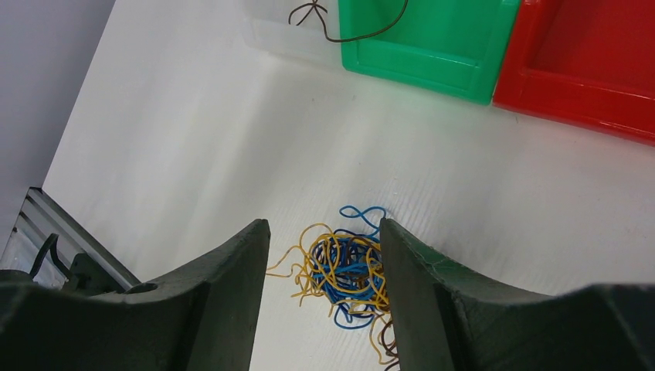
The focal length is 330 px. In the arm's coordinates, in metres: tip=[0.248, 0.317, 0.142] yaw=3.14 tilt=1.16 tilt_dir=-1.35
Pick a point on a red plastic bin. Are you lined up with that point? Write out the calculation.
Red plastic bin: at (576, 79)
Going straight down, the gripper lands at: (400, 239)
Gap right in the picture ≈ 0.119 m
Gap up in the picture ≈ 0.083 m
Picture right, in the arm's axes = (cos(yaw), sin(yaw)) = (cos(3.14), sin(3.14)) = (-1.000, 0.002)
Picture up, in the arm's axes = (-sin(yaw), cos(yaw)) = (-0.002, -1.000)
Move = gap right × picture right + gap up × picture up = 0.119 × (-1.000, 0.002) + 0.083 × (-0.002, -1.000) = (-0.119, -0.083) m
Goal = tip + move = (0.248, 0.317) + (-0.119, -0.083) = (0.129, 0.234) m
Distance to move = √((-0.119)² + (-0.083)²) = 0.145 m
Lined up (within 0.02 m)? 0.145 ≥ 0.02, so no
